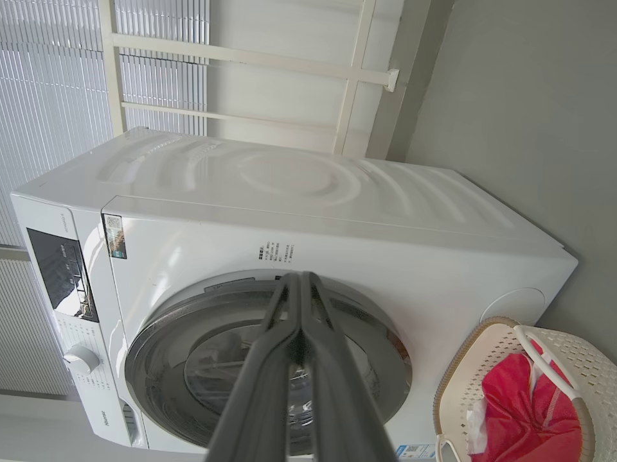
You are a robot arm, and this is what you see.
the spot at x=191, y=18 observed depth = 99.9 centimeters
camera-to-spot at x=155, y=50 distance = 97.9 centimeters
sensor-to-spot at x=330, y=187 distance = 55.9 centimeters
deeper of the spot at x=601, y=403 and the spot at x=187, y=335 = the spot at x=187, y=335
depth of the spot at x=366, y=167 = 68.5 centimeters
